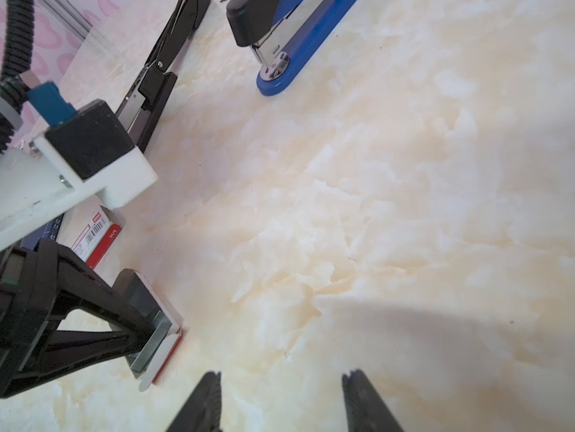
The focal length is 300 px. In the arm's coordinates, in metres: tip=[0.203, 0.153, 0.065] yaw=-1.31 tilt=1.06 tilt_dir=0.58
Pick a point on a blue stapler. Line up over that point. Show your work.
Blue stapler: pixel (284, 12)
Going straight down, the gripper lands at: (341, 389)
Error right in the image ≈ -0.002 m
Error up in the image ≈ 0.231 m
Image right, in the arm's axes = (cos(yaw), sin(yaw)) = (cos(-1.31), sin(-1.31)) = (0.258, -0.966)
Image up, in the arm's axes = (-sin(yaw), cos(yaw)) = (0.966, 0.258)
Move = error right × image right + error up × image up = -0.002 × (0.258, -0.966) + 0.231 × (0.966, 0.258) = (0.223, 0.062) m
Target = tip + move = (0.203, 0.153) + (0.223, 0.062) = (0.426, 0.215) m
Length of the move = √(0.223² + 0.062²) = 0.231 m
Lined up before the move (within 0.02 m)? 0.231 ≥ 0.02, so no
